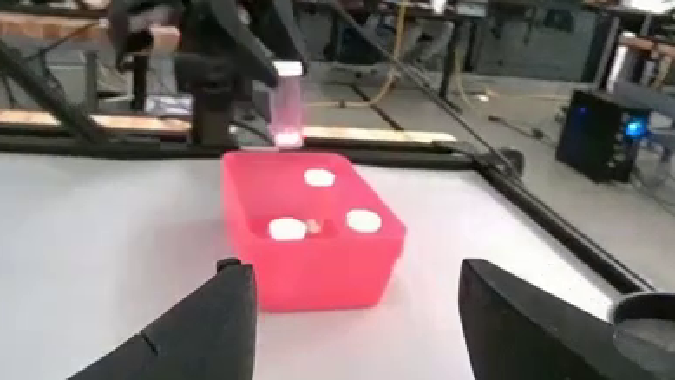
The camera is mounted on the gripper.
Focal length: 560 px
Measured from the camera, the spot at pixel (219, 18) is 0.384 m away.
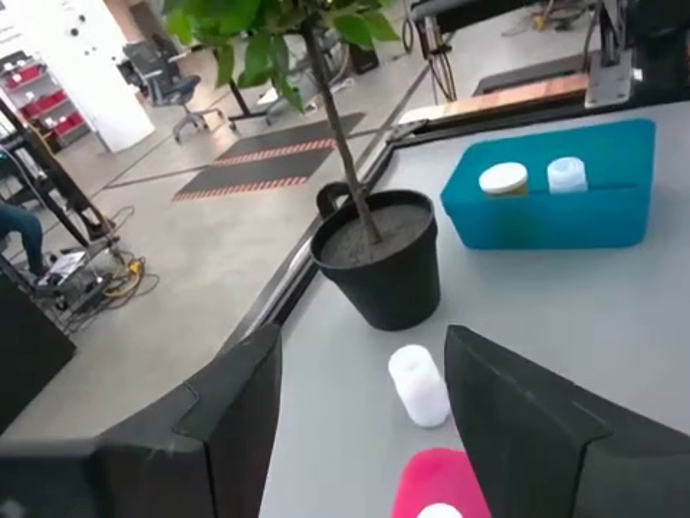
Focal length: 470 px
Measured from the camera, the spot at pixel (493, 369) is 0.082 m away.
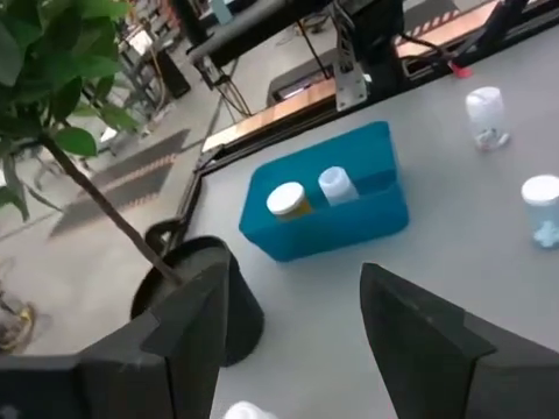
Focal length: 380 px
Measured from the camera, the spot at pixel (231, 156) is 0.704 m away.
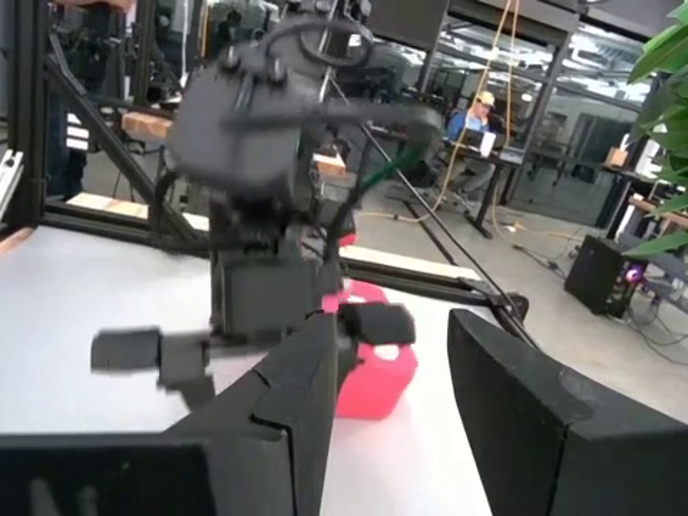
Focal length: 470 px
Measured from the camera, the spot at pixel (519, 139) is 4.699 m away.
